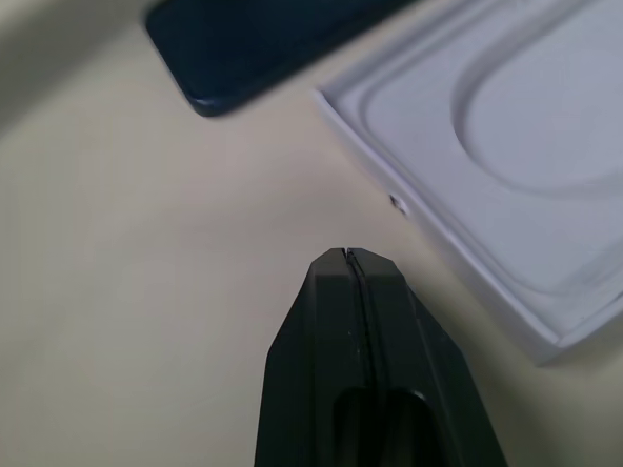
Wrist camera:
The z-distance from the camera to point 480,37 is 134 mm.
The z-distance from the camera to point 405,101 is 130 mm.
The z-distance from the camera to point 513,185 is 110 mm.
